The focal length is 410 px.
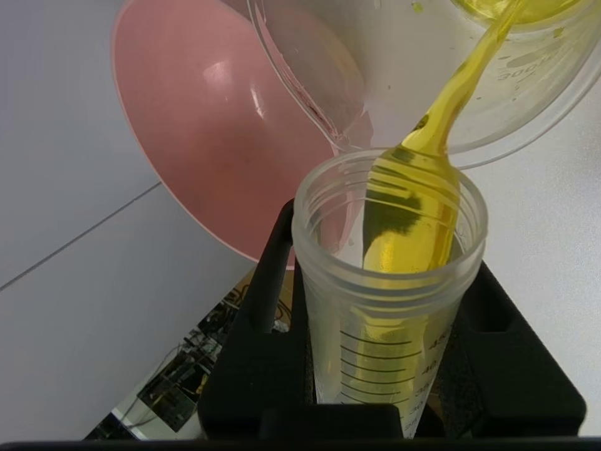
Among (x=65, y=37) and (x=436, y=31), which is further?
(x=65, y=37)

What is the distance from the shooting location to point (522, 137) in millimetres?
184

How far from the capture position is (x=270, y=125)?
10.62 inches

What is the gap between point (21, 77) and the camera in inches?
9.86

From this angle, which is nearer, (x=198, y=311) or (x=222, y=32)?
(x=222, y=32)

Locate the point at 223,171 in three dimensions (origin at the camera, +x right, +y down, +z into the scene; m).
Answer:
(-0.050, -0.036, 0.271)

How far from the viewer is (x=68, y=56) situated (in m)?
0.266

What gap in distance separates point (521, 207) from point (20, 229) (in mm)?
342

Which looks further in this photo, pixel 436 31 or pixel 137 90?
pixel 137 90

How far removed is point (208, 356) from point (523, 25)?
2.720m

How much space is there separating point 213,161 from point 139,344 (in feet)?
1.405

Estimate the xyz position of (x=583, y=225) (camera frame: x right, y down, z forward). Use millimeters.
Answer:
(142, 0, 191)

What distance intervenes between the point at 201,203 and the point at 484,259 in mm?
182

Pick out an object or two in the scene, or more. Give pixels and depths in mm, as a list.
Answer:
- round pink bowl [215, 138]: 268 mm

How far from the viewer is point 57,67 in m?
0.265

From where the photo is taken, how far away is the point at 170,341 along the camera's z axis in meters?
0.692

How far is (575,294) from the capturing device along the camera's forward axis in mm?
218

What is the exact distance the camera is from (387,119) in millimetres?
232
